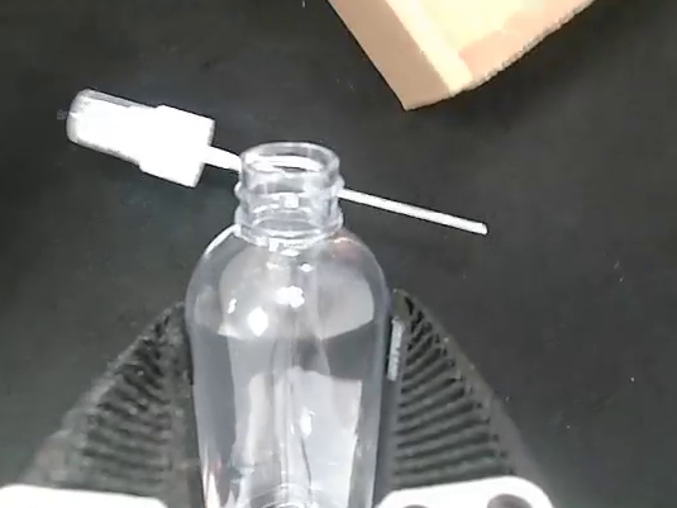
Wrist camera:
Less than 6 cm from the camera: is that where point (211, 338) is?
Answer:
no
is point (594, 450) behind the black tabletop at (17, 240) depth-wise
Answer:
yes
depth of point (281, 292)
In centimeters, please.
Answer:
11.6 cm
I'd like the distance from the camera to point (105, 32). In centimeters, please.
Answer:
18.5 cm
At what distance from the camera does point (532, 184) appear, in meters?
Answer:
0.210 m
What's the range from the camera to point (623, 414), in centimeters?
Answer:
22.8 cm
